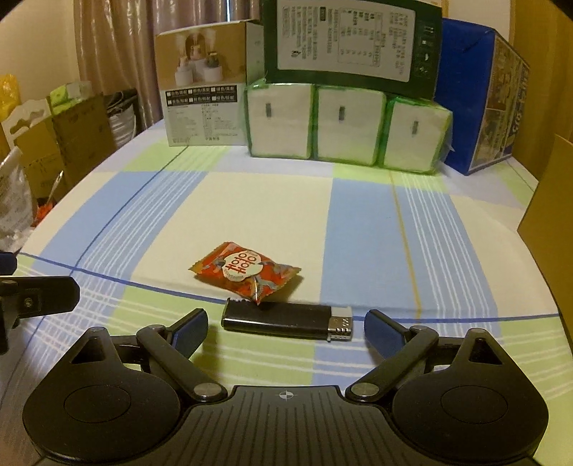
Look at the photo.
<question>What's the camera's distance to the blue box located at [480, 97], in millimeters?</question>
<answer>243 millimeters</answer>
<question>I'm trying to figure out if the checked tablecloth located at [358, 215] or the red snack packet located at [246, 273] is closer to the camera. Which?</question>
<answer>the red snack packet</answer>
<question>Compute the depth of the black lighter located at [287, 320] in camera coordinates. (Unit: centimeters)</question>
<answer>15.9 centimeters</answer>
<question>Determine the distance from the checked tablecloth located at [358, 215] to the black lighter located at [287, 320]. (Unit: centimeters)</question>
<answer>13.0 centimeters</answer>
